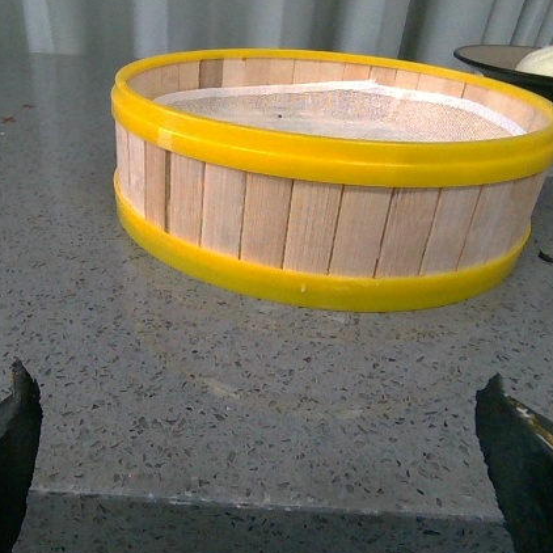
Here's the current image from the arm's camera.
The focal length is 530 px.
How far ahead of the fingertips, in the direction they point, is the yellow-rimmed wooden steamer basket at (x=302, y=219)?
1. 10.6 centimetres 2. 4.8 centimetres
1.

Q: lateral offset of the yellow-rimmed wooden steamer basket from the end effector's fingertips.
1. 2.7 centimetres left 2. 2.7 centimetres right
2.

